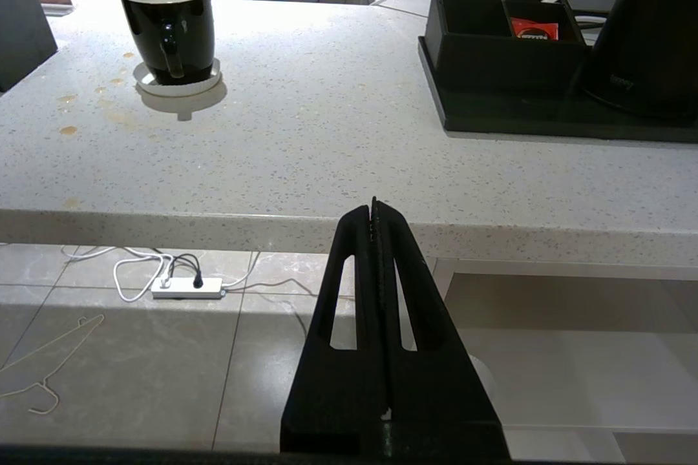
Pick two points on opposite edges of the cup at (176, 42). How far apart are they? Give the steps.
Actual span ≈ 8.0 cm
Opposite edges: (135, 42), (213, 42)
Span in the image = 213 - 135 = 78 px
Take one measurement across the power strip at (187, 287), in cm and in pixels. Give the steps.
Actual span ≈ 22.0 cm
Opposite edges: (151, 287), (222, 288)
Span in the image = sqrt((222 - 151)^2 + (288 - 287)^2) = 71 px
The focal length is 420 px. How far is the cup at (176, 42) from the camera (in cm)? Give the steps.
Distance = focal length * actual span / span in the image = 420 * 8.0 / 78 = 43.1 cm
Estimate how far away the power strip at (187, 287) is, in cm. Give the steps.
Distance = focal length * actual span / span in the image = 420 * 22.0 / 71 = 130.1 cm
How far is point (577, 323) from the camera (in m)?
0.699
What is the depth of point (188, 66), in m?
0.435
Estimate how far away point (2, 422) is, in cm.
102.4
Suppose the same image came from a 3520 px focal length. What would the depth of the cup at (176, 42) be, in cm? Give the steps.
Distance = focal length * actual span / span in the image = 3520 * 8.0 / 78 = 361.0 cm
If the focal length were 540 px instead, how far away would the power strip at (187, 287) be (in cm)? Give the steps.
Distance = focal length * actual span / span in the image = 540 * 22.0 / 71 = 167.3 cm
